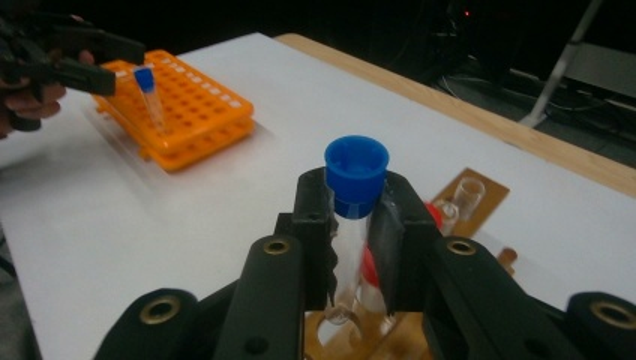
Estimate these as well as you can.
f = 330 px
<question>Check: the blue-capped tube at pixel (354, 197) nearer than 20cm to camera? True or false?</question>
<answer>true</answer>
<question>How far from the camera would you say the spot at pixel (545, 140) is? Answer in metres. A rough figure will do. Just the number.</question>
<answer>0.46</answer>
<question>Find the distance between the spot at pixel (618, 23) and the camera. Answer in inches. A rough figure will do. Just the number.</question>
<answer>55</answer>
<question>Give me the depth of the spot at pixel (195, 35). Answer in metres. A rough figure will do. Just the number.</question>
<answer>1.17</answer>
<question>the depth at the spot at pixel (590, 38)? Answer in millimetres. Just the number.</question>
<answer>1374</answer>
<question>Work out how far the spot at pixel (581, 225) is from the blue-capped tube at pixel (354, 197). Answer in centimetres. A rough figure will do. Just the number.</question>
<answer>36</answer>
